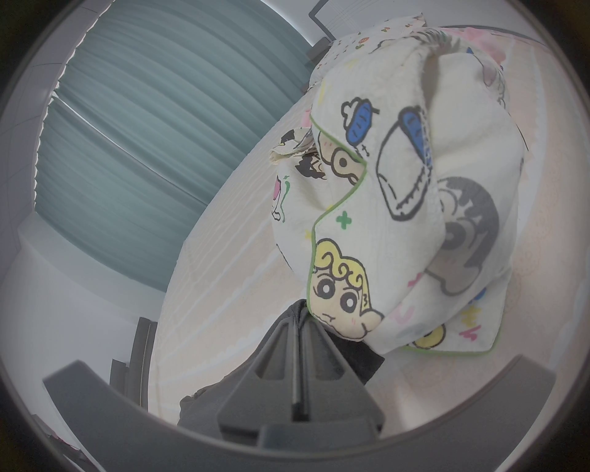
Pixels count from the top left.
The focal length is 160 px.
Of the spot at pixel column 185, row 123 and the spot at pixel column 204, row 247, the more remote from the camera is the spot at pixel column 185, row 123.
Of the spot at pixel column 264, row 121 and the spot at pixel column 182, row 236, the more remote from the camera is the spot at pixel column 182, row 236.
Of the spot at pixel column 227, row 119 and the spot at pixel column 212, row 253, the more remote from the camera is the spot at pixel column 227, row 119.
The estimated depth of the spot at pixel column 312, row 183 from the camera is twelve centimetres.
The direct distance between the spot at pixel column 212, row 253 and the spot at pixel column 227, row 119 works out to one hundred twenty-two centimetres.
